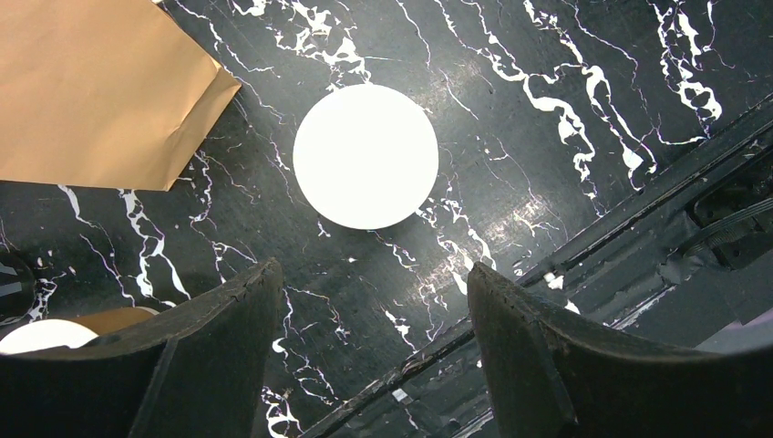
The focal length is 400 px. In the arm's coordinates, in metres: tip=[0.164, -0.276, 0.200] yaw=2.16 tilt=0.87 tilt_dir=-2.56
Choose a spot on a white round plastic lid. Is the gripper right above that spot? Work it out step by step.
White round plastic lid: at (365, 141)
Spot straight below the gripper: (373, 242)
Error right in the image ≈ -0.004 m
Error up in the image ≈ 0.066 m
Image right, in the arm's axes = (cos(yaw), sin(yaw)) = (cos(2.16), sin(2.16)) = (-0.556, 0.831)
Image up, in the arm's axes = (-sin(yaw), cos(yaw)) = (-0.831, -0.556)
Move = error right × image right + error up × image up = -0.004 × (-0.556, 0.831) + 0.066 × (-0.831, -0.556) = (-0.053, -0.040) m
Target = tip + move = (0.164, -0.276) + (-0.053, -0.040) = (0.111, -0.316) m
Length of the move = √((-0.053)² + (-0.040)²) = 0.066 m
Lined up (within 0.02 m)? 0.066 ≥ 0.02, so no
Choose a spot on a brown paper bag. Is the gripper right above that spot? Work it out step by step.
Brown paper bag: at (117, 91)
Spot straight below the gripper: (373, 242)
Error right in the image ≈ -0.141 m
Error up in the image ≈ 0.089 m
Image right, in the arm's axes = (cos(yaw), sin(yaw)) = (cos(2.16), sin(2.16)) = (-0.556, 0.831)
Image up, in the arm's axes = (-sin(yaw), cos(yaw)) = (-0.831, -0.556)
Move = error right × image right + error up × image up = -0.141 × (-0.556, 0.831) + 0.089 × (-0.831, -0.556) = (0.004, -0.167) m
Target = tip + move = (0.164, -0.276) + (0.004, -0.167) = (0.168, -0.443) m
Length of the move = √(0.004² + (-0.167)²) = 0.167 m
Lined up (within 0.02 m)? 0.167 ≥ 0.02, so no
